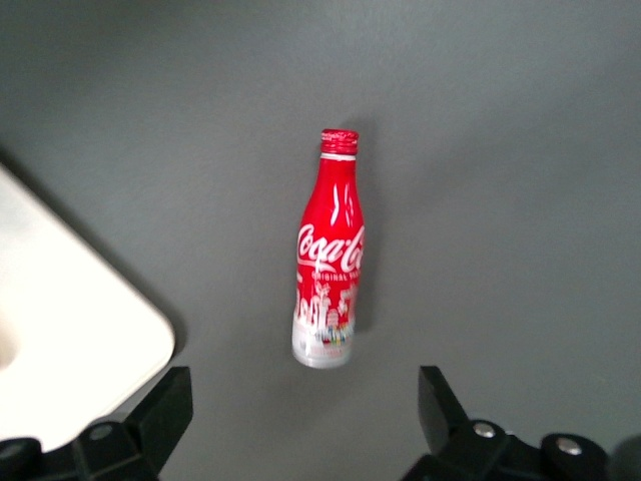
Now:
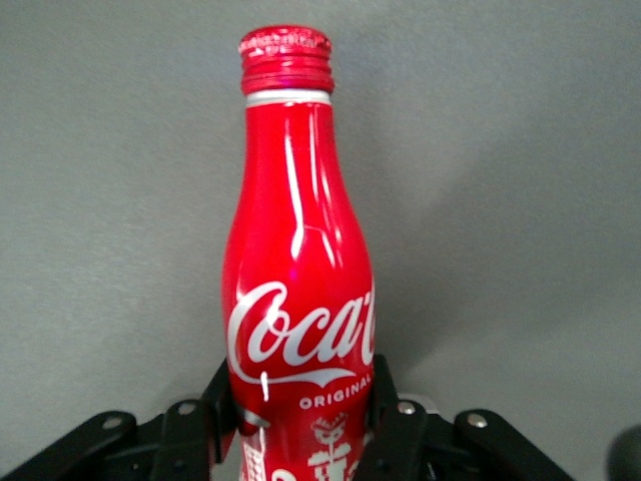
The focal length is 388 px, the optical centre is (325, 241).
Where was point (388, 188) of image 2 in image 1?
[384, 193]
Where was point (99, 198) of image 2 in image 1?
[247, 183]
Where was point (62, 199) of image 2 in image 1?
[230, 182]
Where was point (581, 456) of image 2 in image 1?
[464, 335]
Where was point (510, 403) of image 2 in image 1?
[432, 304]
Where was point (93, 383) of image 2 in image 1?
[230, 272]
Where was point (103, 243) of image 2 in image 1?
[246, 204]
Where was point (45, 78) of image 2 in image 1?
[232, 125]
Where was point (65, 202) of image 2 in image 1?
[231, 183]
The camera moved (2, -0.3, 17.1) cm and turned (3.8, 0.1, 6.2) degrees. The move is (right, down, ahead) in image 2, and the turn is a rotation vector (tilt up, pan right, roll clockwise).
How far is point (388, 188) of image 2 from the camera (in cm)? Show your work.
Match in image 1: (384, 193)
Lens distortion: small
With the camera's turn undone = (384, 193) rotated by (-3.8, -0.1, -6.2) degrees = (379, 213)
Disparity in y = 213 − 188 = 25 px
Pixels from centre = 213 − 241 = -28 px
Depth = (focal length × move down − pixels from centre × move ahead) ÷ disparity = (388 × (-0.3) − (-28) × 17.1) ÷ 25 = (-116.4 − (-478.8)) ÷ 25 = 362.4 ÷ 25 = 14.5 cm
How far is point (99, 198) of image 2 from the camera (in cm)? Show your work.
Match in image 1: (247, 183)
Lens distortion: small
With the camera's turn undone = (247, 183) rotated by (-3.8, -0.1, -6.2) degrees = (242, 218)
Disparity in x = 242 − 99 = 143 px
Pixels from centre = 242 − 325 = -83 px
Depth = (focal length × move right − pixels from centre × move ahead) ÷ disparity = (388 × 2 − (-83) × 17.1) ÷ 143 = (776 − (-1419.3)) ÷ 143 = 2195.3 ÷ 143 = 15.4 cm
